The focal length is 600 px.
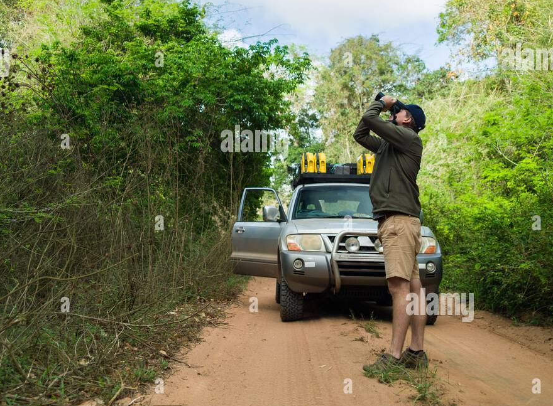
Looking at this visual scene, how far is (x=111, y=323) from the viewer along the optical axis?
5.73 m

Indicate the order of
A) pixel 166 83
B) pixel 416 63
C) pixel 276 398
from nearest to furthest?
pixel 276 398
pixel 166 83
pixel 416 63

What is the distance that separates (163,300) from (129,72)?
7158 millimetres

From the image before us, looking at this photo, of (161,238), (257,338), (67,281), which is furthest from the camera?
(161,238)

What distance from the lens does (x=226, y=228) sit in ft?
41.7

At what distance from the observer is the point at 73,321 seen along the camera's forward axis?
534cm

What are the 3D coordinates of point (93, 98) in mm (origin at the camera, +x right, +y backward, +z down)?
(-3310, -10635, -1901)

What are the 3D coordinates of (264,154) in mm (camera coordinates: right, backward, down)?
(-354, -17885, -1456)

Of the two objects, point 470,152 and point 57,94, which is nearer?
point 57,94

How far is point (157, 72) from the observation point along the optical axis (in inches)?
549

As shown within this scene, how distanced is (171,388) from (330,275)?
314 centimetres

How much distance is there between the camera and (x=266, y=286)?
14959mm

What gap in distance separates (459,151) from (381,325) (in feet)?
37.6

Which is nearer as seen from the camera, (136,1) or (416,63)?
(136,1)

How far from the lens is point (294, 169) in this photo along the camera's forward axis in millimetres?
10190

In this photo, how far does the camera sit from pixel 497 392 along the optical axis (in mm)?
4659

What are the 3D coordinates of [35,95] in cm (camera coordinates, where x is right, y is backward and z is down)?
(-423, -1026, -189)

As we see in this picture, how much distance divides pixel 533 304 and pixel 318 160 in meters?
3.79

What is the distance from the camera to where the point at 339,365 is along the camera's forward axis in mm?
5500

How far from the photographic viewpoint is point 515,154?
38.4 ft

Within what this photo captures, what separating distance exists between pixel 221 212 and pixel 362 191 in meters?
5.21

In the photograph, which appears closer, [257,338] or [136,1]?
[257,338]

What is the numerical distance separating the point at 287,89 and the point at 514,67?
660cm
